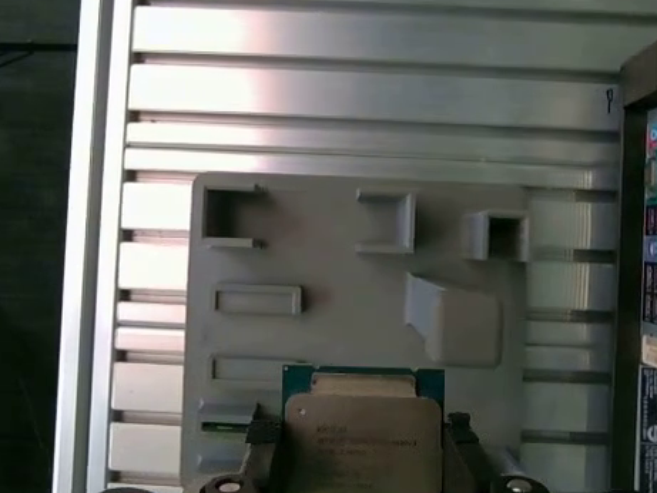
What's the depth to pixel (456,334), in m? That's 0.227 meters.
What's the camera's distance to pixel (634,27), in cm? It's about 36.9 centimeters away.
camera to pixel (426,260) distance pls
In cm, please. Looks like 36.7 centimeters.
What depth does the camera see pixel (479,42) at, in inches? It's roughly 14.6 inches from the lens.
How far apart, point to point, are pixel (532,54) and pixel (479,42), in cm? About 3.6 centimeters apart.
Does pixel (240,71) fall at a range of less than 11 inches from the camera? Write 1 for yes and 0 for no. 0
